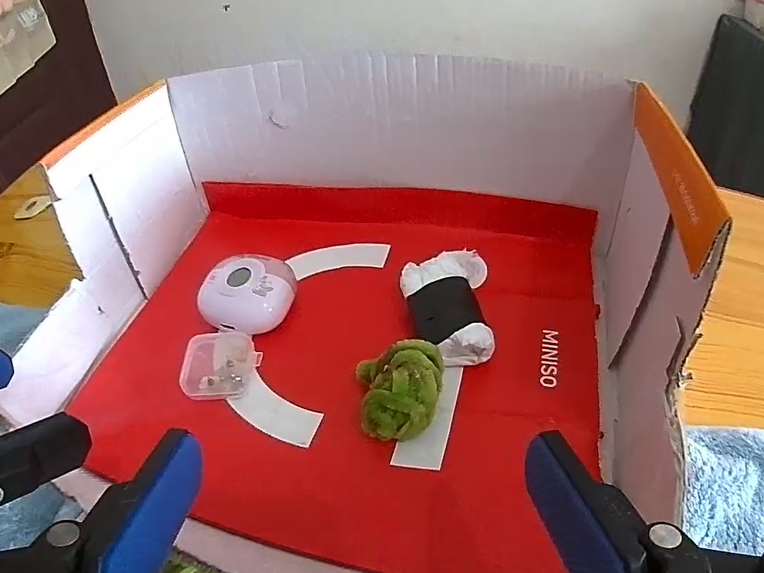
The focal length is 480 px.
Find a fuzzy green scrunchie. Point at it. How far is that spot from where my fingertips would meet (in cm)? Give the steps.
Where the fingertips would meet: pixel (364, 440), depth ≈ 12.9 cm
Fuzzy green scrunchie: pixel (404, 378), depth ≈ 18.1 cm
Forward = object depth - fingertip depth = 18.1 - 12.9 = 5.2 cm
Right of the fingertips ≈ 1.6 cm
Down from the fingertips ≈ -1.0 cm
Straight-line distance = √(forward² + right² + down²) = √(5.2² + 1.6² + (-1.0)²) = 5.5 cm
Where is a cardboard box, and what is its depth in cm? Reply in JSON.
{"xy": [362, 120], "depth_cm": 25.4}
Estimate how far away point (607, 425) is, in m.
0.180
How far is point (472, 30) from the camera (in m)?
1.030
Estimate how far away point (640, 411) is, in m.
0.157
